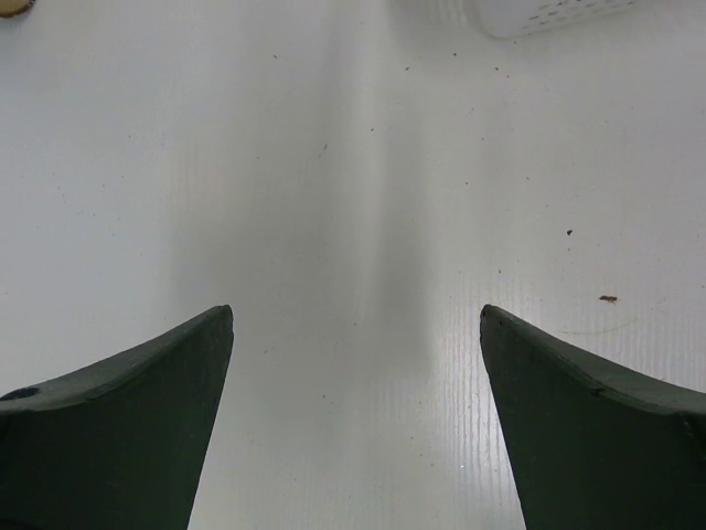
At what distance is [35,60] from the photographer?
309 millimetres

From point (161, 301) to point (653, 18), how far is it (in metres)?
0.36

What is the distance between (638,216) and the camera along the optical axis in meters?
0.26

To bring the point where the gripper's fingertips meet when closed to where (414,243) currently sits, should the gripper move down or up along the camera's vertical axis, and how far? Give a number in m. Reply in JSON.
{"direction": "up", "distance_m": 0.032}

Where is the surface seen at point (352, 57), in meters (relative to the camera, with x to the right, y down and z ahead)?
(-0.004, -0.140, 0.286)

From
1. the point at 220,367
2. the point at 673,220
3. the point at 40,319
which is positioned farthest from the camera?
the point at 40,319

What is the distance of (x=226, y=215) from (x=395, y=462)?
190mm

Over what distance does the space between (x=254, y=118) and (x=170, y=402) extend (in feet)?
0.76

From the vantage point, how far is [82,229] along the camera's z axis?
0.29 metres

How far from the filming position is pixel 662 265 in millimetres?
256

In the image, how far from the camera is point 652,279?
256mm

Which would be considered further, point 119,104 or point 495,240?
point 119,104

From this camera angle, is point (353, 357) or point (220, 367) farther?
point (353, 357)

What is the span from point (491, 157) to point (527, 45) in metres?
0.08

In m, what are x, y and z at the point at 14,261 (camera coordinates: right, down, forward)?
(-0.238, -0.005, 0.296)

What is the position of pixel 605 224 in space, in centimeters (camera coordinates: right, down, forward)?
(15.1, -2.6, 26.1)

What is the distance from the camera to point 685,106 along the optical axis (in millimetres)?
262

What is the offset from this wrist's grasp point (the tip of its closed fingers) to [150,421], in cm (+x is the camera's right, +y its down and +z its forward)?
(-4.3, 1.6, -5.8)

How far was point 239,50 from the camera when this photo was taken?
0.965 ft

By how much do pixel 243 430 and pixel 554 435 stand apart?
0.732 feet

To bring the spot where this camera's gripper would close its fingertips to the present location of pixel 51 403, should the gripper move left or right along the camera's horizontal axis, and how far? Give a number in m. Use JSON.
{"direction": "left", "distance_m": 0.049}

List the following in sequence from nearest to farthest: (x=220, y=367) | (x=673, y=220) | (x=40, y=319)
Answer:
1. (x=220, y=367)
2. (x=673, y=220)
3. (x=40, y=319)

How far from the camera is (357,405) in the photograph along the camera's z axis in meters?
0.27

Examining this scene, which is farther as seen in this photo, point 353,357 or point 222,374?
point 353,357

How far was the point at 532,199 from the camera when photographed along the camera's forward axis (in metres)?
0.27

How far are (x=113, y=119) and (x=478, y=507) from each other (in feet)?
1.15

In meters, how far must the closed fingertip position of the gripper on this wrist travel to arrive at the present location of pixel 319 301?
0.13
